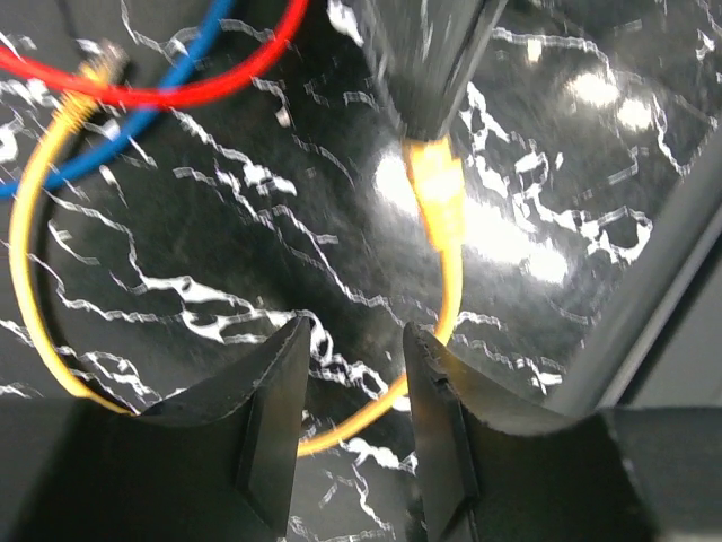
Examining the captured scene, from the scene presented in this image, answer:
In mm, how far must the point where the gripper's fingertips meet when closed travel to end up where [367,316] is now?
81

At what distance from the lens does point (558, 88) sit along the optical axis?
0.223m

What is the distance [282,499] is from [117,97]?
15.2cm

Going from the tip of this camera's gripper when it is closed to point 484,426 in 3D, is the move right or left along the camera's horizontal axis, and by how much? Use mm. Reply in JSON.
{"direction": "right", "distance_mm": 19}

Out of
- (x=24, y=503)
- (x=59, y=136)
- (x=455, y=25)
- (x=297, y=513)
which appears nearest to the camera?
(x=24, y=503)

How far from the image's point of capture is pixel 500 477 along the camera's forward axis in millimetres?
54

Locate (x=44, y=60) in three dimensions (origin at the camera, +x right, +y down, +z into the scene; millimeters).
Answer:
(-151, -102, 206)

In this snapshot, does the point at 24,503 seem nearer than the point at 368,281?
Yes

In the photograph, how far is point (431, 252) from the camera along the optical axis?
0.228 metres

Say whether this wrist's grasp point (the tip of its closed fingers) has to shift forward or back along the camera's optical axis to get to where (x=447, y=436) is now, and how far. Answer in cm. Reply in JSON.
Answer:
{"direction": "back", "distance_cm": 7.1}

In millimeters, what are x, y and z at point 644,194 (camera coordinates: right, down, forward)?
(150, -43, 232)

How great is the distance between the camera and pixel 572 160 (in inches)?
8.96

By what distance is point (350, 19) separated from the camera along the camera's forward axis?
0.697 feet

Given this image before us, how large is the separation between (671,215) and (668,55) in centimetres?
8.2

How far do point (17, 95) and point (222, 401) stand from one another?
21.8cm

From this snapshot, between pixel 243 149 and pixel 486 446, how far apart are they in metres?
0.196

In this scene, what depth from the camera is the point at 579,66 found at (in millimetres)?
222

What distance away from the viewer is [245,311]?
0.741 ft

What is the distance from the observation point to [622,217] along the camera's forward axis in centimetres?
23.3

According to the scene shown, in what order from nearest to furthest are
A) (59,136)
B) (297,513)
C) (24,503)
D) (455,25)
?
(24,503) → (455,25) → (59,136) → (297,513)

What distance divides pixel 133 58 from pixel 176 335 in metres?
0.137

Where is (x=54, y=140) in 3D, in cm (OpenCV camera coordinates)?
(-14.4, -6.3, 20.3)

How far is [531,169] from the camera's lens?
0.227m

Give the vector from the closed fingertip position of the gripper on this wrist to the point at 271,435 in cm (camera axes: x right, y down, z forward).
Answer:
(-1.5, 1.1, -6.6)

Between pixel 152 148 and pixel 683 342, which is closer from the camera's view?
pixel 152 148

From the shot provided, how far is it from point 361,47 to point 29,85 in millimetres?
159

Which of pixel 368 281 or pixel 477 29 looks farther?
pixel 368 281
